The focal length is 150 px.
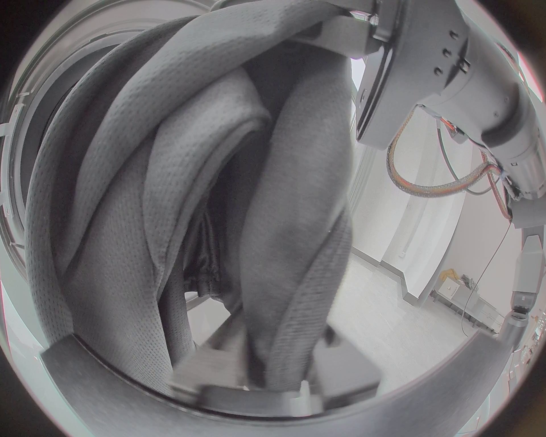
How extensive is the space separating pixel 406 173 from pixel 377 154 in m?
0.49

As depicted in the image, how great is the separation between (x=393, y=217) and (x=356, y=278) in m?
1.05

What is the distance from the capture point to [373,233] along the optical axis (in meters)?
1.77

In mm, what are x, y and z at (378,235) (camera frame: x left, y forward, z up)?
(-1430, 1723, -236)

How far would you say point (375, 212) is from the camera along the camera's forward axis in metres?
1.77

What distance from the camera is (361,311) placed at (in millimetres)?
772

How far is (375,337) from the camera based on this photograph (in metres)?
0.56

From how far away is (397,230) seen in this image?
1.73m

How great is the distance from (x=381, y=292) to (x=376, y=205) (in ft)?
3.78

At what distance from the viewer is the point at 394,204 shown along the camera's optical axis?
1.61 metres

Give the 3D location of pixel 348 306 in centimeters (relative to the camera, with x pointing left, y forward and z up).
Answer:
(-48.7, 79.6, -56.8)

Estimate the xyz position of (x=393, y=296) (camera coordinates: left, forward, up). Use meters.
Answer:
(-1.185, 1.087, -0.774)

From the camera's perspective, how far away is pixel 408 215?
1.64 metres

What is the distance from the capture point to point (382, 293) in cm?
108.6

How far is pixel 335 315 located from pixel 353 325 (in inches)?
4.61

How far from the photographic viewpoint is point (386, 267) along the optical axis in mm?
1826
